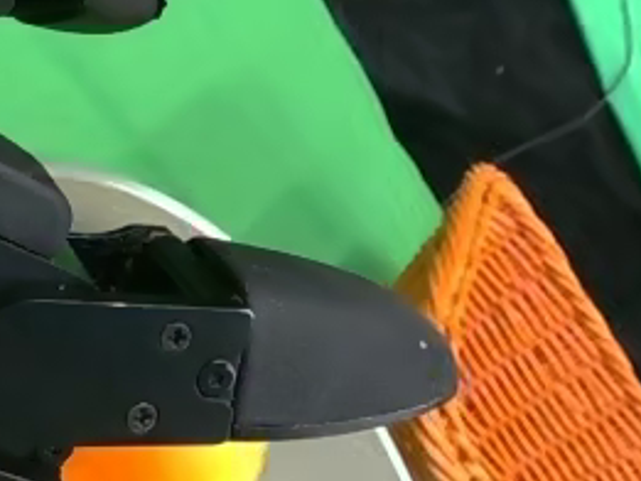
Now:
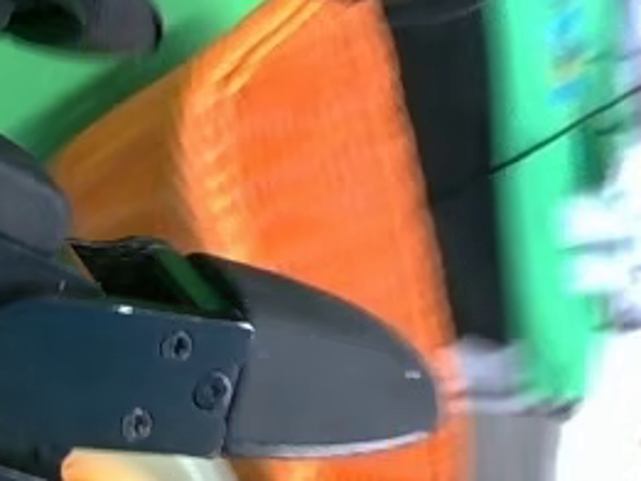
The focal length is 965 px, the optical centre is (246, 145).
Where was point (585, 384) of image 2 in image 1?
out of view
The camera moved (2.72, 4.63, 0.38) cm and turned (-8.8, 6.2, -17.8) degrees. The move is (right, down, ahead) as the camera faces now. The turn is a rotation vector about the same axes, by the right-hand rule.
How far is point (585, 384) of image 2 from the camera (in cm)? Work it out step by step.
Same point in image 1: out of view, so can't triangulate
Depth by eye ~ 100.2 cm
